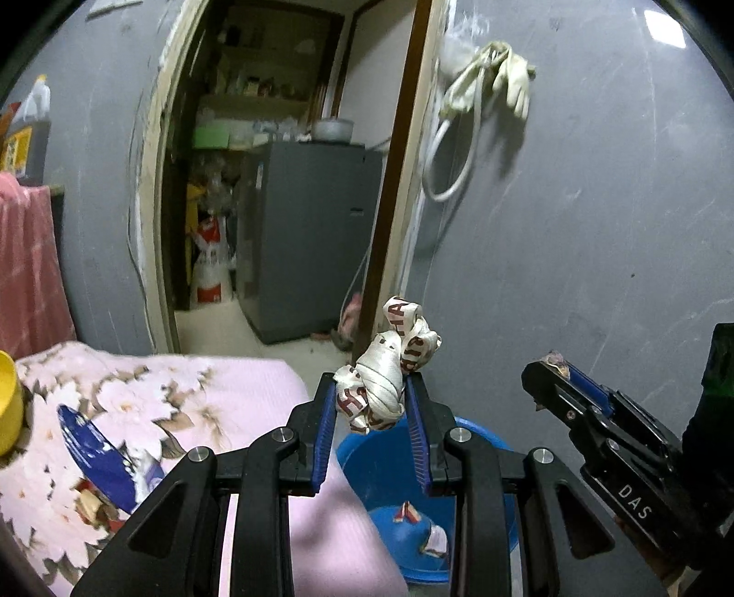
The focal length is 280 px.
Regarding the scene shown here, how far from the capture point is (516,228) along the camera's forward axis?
0.64 metres

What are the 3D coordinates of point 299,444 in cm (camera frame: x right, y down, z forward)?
(-2.2, 4.3, 8.0)

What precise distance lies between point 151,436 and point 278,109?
78.94 inches

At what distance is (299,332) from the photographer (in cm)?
125.6

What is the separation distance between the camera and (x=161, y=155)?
42.4cm

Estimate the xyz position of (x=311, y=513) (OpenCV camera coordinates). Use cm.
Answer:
(-4.3, 15.4, 16.9)

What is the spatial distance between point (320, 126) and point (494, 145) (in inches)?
30.08

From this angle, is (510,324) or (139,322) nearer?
(139,322)

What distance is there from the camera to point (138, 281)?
1.598ft

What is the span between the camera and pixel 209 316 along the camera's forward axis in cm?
131.1

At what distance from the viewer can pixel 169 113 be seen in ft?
1.28

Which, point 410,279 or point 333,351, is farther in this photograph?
point 333,351

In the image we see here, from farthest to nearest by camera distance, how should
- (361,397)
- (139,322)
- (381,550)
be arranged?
(139,322) → (381,550) → (361,397)

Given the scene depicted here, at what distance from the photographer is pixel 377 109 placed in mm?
1114

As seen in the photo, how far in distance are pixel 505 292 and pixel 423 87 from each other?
0.66 m

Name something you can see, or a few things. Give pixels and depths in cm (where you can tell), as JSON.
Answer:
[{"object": "blue plastic basin", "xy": [390, 464], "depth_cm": 43.1}, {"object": "grey fridge", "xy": [312, 239], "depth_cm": 107.4}, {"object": "hose", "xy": [476, 122], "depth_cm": 59.6}, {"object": "yellow bowl", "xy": [9, 404]}, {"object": "grey wall", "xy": [597, 230], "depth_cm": 45.2}, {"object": "pink flowered cloth", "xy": [161, 413], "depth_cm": 19.7}]

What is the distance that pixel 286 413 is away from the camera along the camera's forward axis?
262 millimetres

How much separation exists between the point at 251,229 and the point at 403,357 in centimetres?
112.3
